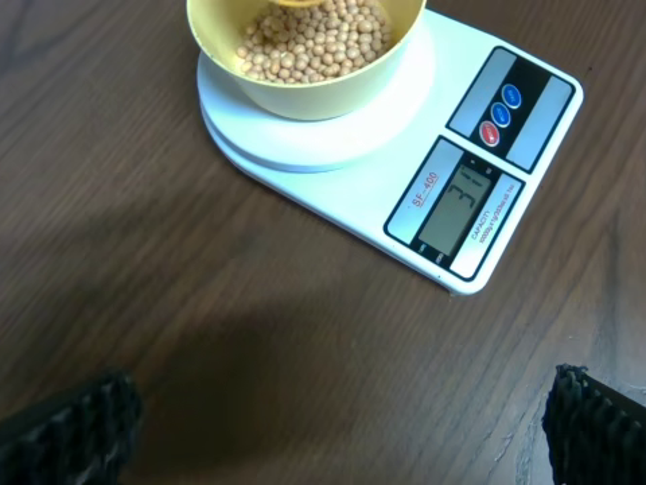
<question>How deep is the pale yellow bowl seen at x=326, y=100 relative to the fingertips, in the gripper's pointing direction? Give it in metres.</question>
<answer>0.153 metres</answer>
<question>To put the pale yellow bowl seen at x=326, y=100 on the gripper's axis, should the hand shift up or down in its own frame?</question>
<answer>up</answer>
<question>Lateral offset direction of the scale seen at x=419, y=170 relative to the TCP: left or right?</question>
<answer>right</answer>
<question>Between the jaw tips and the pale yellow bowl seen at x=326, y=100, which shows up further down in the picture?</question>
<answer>the jaw tips</answer>
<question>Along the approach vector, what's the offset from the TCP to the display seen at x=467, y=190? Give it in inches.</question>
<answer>6.3 inches</answer>
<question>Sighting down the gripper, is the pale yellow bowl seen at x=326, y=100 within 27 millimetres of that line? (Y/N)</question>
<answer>N</answer>
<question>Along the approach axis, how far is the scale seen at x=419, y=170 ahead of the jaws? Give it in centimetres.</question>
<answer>16.9 centimetres</answer>
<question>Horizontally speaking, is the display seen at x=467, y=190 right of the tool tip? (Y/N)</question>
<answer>Y</answer>
